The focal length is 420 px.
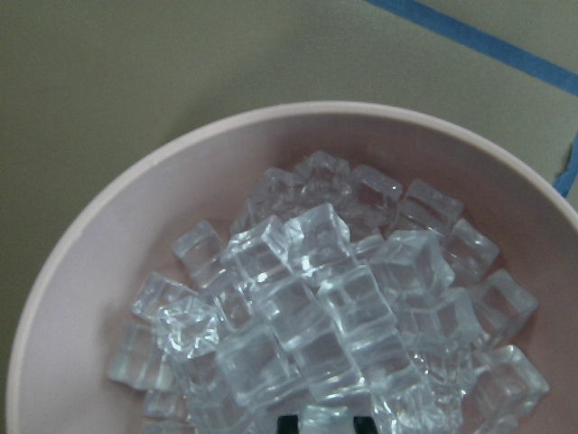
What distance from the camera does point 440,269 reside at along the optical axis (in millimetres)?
165

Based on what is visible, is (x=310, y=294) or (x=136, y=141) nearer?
(x=310, y=294)

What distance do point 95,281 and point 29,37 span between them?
0.467 ft

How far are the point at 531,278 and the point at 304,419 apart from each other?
0.10m

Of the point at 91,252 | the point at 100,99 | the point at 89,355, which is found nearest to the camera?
the point at 91,252

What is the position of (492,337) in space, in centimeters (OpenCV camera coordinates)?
(8.4, 5.1, 17.4)

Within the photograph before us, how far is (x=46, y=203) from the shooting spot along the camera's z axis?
0.22m

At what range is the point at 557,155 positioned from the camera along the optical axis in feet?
0.72

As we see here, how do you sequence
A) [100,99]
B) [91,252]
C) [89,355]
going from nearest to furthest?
[91,252], [89,355], [100,99]

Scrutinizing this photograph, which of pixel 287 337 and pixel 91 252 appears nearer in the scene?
pixel 91 252

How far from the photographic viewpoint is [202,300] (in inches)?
6.88

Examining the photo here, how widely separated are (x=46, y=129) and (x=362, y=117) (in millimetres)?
173

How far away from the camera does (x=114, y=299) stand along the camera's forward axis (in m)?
0.17

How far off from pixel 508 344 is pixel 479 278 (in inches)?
1.30

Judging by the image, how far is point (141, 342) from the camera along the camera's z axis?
0.577 ft

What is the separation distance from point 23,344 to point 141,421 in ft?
0.26

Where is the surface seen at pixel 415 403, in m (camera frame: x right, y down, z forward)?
(0.052, 0.078, 0.173)

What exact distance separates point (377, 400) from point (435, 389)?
2.7 centimetres

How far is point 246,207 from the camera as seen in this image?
18.5cm

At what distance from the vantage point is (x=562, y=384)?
160 millimetres

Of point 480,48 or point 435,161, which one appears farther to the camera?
point 480,48

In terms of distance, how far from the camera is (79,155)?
0.22 m

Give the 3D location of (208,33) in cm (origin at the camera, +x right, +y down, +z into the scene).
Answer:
(-4.1, -9.2, 21.1)
